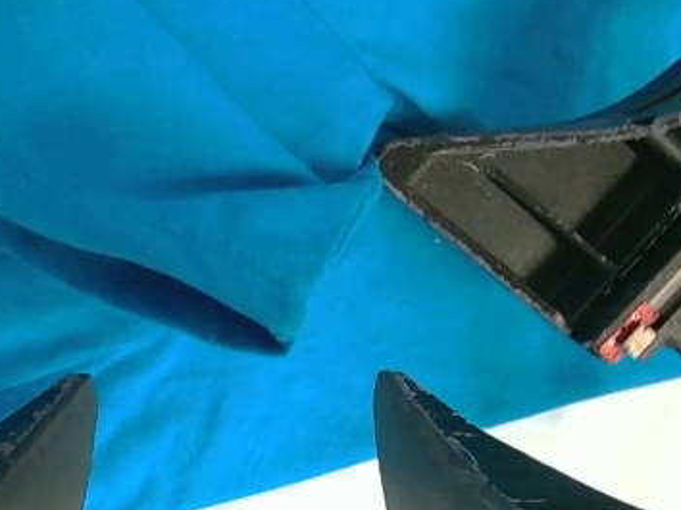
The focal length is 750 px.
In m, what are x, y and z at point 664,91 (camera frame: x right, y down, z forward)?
(0.103, -0.052, 0.259)

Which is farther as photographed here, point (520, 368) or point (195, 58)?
point (520, 368)

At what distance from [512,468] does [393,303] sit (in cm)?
16.3

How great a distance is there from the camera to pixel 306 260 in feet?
0.672

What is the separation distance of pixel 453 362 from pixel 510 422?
0.074 m

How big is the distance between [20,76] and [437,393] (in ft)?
0.663

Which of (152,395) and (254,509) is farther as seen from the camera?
(254,509)

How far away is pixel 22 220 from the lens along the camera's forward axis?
148 mm

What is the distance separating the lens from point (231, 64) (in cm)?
18.6

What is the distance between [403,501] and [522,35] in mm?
203

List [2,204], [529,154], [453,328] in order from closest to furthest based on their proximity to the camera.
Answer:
[2,204] → [529,154] → [453,328]

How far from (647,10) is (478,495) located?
31.3 centimetres

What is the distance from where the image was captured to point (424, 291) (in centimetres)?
27.3

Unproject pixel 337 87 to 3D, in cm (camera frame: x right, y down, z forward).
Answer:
(-0.2, -4.7, 21.5)

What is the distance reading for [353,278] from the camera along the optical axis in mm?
242

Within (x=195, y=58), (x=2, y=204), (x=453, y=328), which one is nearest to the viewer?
(x=2, y=204)

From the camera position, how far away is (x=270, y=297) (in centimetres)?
19.8

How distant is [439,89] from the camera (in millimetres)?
251

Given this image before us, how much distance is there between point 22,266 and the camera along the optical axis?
0.155 meters

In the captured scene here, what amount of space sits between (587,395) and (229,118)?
0.279 metres

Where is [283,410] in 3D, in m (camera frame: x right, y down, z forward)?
(-0.018, 0.048, 0.233)

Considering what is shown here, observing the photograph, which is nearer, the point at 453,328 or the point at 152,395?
the point at 152,395

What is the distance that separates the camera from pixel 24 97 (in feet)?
0.478
